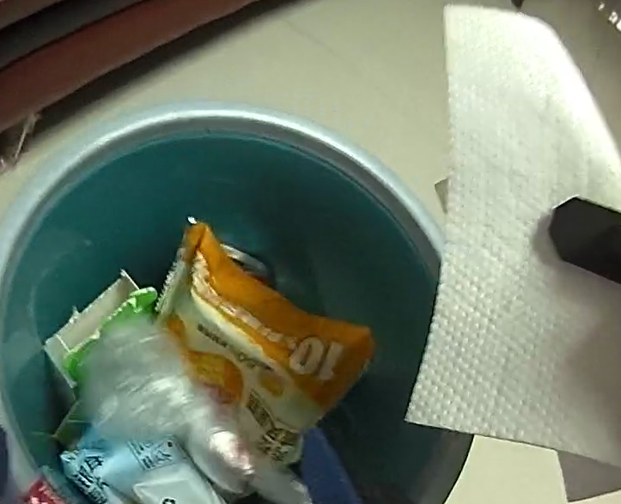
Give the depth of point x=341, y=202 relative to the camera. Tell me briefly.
Looks like 29.3 cm.
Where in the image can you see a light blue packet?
x=142, y=480
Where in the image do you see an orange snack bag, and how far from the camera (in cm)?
x=253, y=334, 26.5 cm
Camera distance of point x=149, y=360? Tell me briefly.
It's roughly 23.3 cm from the lens.
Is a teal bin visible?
Yes.
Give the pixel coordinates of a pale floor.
x=253, y=33
